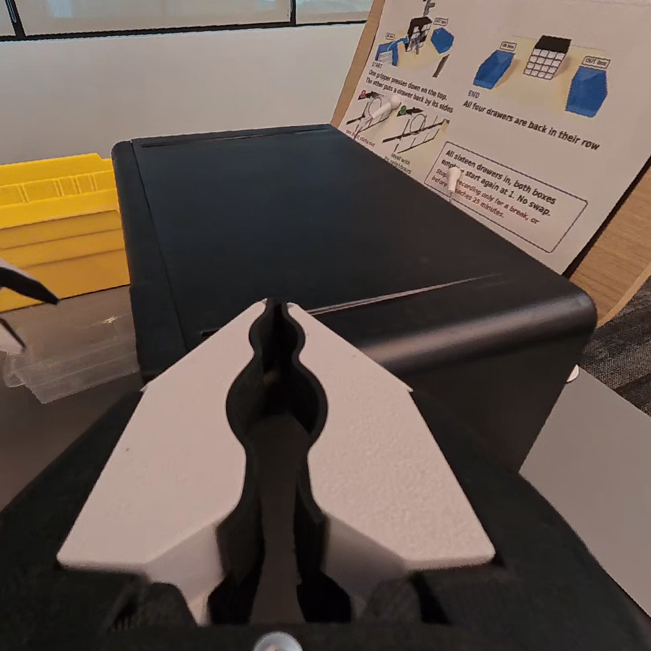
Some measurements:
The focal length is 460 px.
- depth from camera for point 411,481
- Roughly 8 centimeters.
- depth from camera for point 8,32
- Roughly 223 centimeters.
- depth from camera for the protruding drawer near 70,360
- Roughly 34 centimeters.
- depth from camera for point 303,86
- Roughly 308 centimeters.
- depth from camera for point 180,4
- Roughly 255 centimeters.
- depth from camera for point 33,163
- Roughly 59 centimeters.
